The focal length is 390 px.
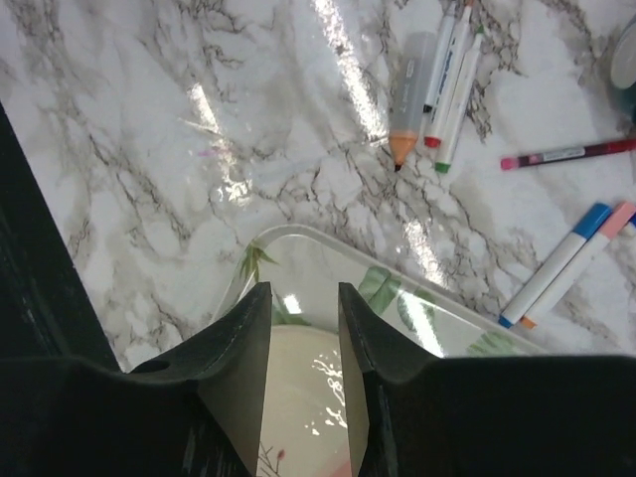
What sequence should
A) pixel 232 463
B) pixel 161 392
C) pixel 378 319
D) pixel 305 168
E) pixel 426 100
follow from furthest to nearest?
pixel 305 168, pixel 426 100, pixel 378 319, pixel 232 463, pixel 161 392

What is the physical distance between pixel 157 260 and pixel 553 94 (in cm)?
35.6

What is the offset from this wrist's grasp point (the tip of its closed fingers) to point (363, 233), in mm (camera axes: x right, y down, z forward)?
(42, -26, 179)

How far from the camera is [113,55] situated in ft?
1.079

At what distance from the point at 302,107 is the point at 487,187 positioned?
163 mm

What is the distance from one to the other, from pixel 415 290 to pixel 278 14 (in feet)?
0.822

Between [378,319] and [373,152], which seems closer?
[378,319]

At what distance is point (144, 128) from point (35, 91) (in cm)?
10.6

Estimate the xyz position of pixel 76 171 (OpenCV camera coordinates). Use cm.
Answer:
(-22.0, -6.2, 34.7)

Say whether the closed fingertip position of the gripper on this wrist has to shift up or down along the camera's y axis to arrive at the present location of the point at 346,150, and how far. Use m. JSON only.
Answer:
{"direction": "up", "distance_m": 0.093}

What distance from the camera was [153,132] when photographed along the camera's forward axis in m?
0.335

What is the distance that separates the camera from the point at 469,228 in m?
0.319

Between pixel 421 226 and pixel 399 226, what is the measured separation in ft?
0.059

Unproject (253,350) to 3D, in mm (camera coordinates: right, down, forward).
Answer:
(-18, 29, 104)

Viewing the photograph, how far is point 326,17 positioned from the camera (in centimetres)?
30.7

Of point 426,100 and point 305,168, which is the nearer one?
point 426,100

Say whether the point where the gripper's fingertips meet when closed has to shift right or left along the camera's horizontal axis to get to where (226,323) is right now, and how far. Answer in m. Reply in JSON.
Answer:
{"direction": "left", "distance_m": 0.019}

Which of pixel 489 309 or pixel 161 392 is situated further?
pixel 489 309

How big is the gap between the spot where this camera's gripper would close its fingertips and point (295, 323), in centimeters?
19.8

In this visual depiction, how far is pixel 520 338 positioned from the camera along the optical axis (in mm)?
309

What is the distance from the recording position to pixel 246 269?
0.333 m

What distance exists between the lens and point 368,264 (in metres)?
0.323

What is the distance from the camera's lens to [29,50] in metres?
0.336

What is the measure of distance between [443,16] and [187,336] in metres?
0.345

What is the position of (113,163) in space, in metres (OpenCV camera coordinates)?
(-0.183, -0.068, 0.342)

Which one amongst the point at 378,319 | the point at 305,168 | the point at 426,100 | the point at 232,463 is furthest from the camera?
the point at 305,168

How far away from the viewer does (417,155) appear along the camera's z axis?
315 mm
